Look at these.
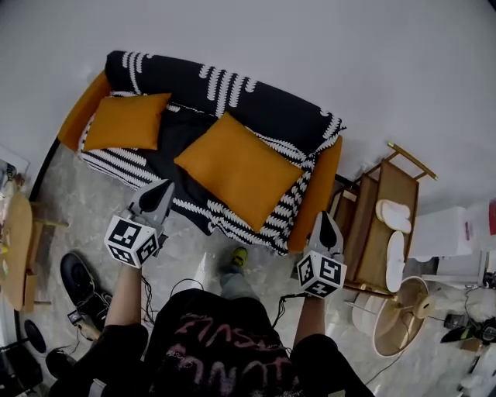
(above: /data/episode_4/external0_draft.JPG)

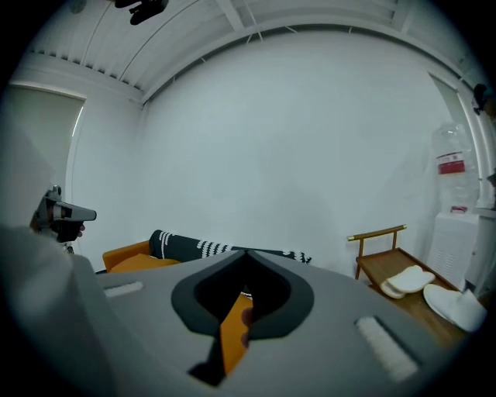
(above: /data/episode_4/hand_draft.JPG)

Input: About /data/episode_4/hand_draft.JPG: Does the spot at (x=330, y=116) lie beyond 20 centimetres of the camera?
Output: Yes
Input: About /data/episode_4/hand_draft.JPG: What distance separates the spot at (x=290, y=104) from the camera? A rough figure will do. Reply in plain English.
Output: Estimated at 65 centimetres.
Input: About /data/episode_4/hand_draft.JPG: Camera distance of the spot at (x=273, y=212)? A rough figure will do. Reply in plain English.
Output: I'd estimate 70 centimetres.
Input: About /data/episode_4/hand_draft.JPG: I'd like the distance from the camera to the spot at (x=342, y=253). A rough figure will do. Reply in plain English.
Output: 54 centimetres or so.
